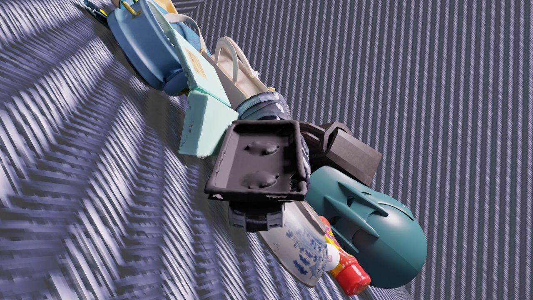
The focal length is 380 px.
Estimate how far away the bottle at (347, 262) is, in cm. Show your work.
Endpoints: (319, 216), (369, 284)
True size ~ 14.1 cm
Size in the image = sqrt((369 - 319)**2 + (284 - 216)**2) = 84 px
Distance = focal length * true size / size in the image = 380 * 14.1 / 84 = 63.8 cm
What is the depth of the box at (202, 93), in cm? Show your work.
Endpoints: (176, 31), (189, 155)
True size ~ 15.4 cm
Size in the image = sqrt((189 - 176)**2 + (155 - 31)**2) = 125 px
Distance = focal length * true size / size in the image = 380 * 15.4 / 125 = 46.8 cm
